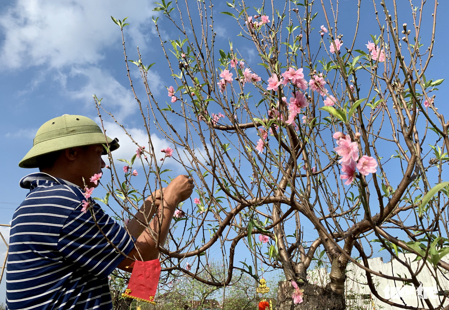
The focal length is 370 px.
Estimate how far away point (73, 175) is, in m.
1.255
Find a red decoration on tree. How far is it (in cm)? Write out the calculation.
Location: (143, 281)
Opposite edges: (137, 299), (152, 259)
Span in pixels = √((152 − 137)² + (299 − 259)²) = 43 px
Actual span ≈ 13.0 cm
Distance from the camera = focal length × actual span / span in pixels = 370 × 13.0 / 43 = 111.9 cm
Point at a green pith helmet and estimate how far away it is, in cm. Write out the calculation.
Location: (65, 138)
Opposite edges: (18, 162), (100, 129)
Span in pixels = √((100 − 18)² + (162 − 129)²) = 88 px
Actual span ≈ 30.9 cm
Distance from the camera = focal length × actual span / span in pixels = 370 × 30.9 / 88 = 129.9 cm
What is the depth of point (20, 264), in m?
1.073
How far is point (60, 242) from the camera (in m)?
1.048
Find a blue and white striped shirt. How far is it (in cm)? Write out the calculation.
Location: (60, 249)
Opposite edges: (50, 176), (68, 308)
Span in pixels = √((68 − 50)² + (308 − 176)²) = 133 px
Actual span ≈ 39.0 cm
Distance from the camera = focal length × actual span / span in pixels = 370 × 39.0 / 133 = 108.5 cm
